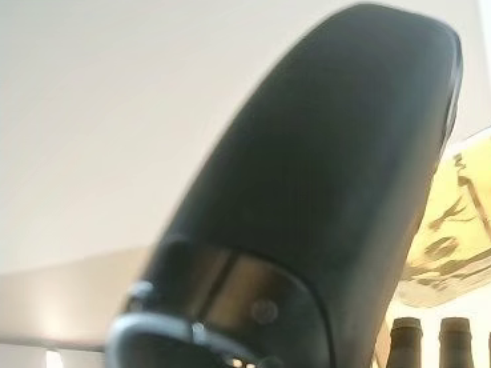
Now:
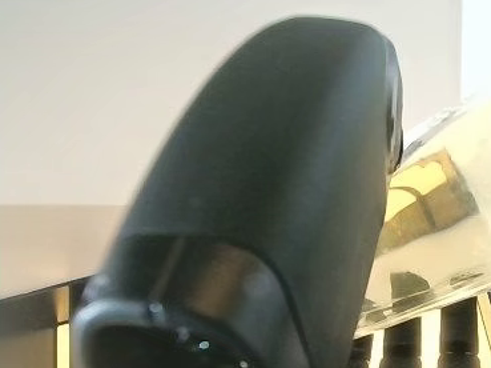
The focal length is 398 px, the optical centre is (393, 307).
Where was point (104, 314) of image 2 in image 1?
moved
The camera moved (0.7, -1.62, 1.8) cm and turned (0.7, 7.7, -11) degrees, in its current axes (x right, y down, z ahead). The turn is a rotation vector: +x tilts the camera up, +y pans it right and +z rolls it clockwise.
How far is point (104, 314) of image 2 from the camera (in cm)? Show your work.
Same point in image 1: it moved, so can't triangulate
Estimated depth ≈ 4.6 cm
